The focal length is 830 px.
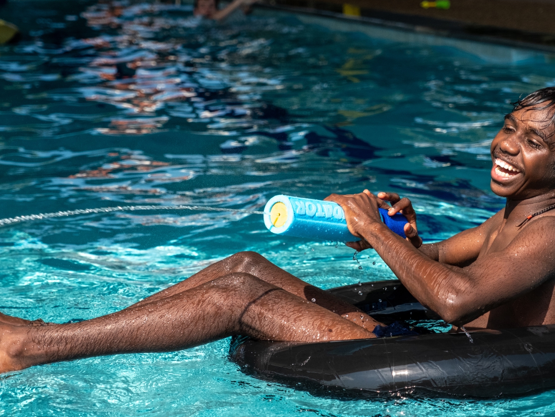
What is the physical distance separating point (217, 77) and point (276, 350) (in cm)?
729

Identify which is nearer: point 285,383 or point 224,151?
point 285,383

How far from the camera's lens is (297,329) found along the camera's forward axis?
301 cm

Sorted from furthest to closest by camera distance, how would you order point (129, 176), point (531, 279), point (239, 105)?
point (239, 105)
point (129, 176)
point (531, 279)

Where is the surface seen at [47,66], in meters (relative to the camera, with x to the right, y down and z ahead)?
(-2.96, -1.83, 10.62)

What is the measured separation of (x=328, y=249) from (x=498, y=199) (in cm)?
140

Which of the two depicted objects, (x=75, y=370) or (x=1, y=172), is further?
(x=1, y=172)

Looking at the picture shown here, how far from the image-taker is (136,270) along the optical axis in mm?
4373

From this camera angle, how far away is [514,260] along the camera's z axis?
8.87ft

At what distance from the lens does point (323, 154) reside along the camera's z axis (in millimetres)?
6524

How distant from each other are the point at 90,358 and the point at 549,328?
1630 millimetres

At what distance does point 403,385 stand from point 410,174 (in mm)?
3490

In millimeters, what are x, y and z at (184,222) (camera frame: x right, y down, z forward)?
(-572, 88, 5077)

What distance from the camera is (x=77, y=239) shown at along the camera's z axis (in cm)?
481

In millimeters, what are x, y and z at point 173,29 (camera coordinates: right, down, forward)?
(-1726, -2949, 13728)

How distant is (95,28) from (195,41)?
2.56 m

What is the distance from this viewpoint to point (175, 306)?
2.96 metres

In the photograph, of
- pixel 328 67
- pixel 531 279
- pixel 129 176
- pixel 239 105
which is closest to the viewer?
pixel 531 279

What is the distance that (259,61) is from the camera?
10868 mm

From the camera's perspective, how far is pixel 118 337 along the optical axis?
291 cm

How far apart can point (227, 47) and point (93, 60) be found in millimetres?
2012

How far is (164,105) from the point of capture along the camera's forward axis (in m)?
8.26

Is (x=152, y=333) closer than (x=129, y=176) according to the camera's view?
Yes
